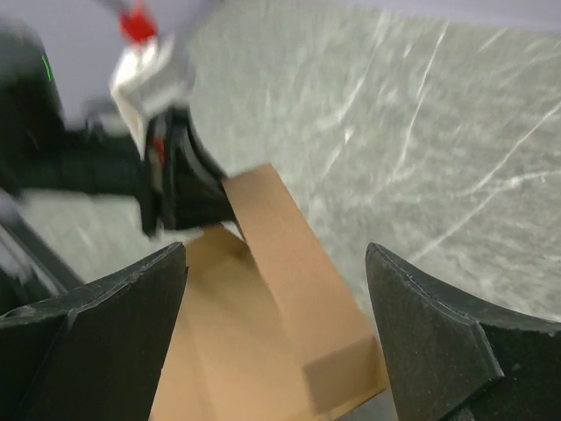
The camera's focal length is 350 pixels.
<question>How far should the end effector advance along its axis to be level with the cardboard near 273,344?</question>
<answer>25 mm</answer>
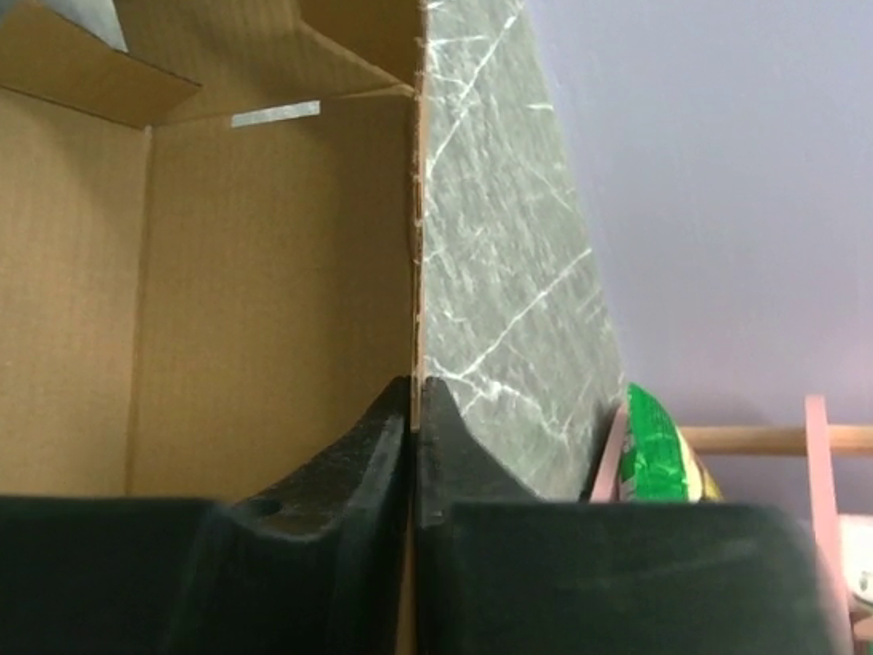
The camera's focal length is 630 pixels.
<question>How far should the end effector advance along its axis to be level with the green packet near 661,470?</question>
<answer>156 mm</answer>
